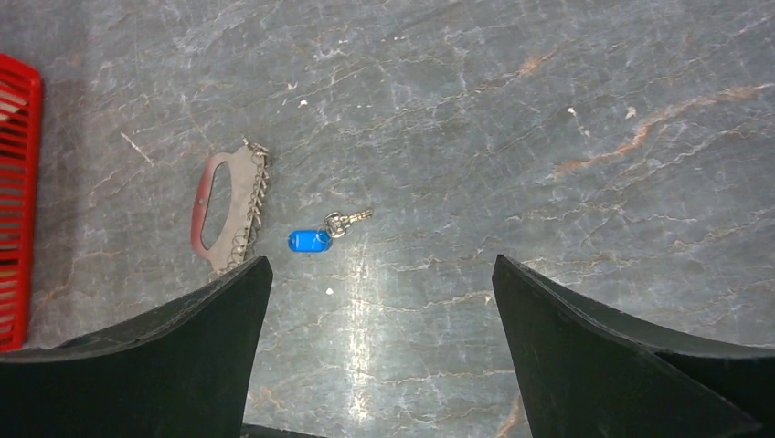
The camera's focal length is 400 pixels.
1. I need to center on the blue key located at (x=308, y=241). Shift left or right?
Pretty sure it's left.
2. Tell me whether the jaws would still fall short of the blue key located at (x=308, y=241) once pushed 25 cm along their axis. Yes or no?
No
